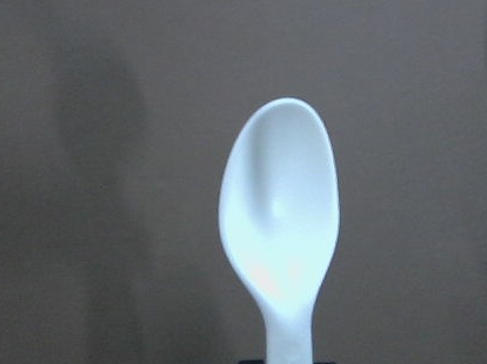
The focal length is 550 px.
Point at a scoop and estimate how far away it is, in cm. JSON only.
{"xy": [262, 220], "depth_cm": 14.5}
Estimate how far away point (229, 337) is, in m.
0.256
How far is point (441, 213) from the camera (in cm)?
26.6
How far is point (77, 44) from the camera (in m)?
0.250
